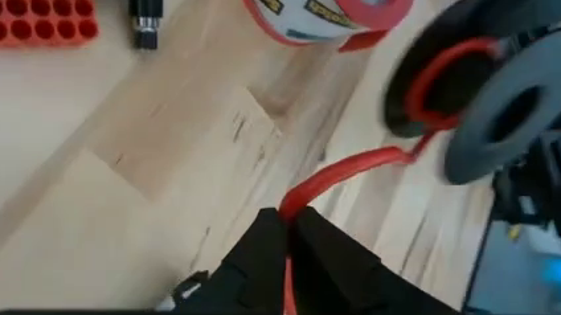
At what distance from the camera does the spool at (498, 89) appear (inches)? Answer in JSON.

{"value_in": 5.7}

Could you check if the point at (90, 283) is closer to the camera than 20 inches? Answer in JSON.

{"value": true}

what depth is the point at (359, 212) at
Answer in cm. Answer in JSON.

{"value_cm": 31.6}

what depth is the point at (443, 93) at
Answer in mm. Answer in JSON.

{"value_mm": 173}

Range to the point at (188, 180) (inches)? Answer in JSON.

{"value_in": 8.2}

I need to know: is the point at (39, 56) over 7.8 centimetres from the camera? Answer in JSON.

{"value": true}

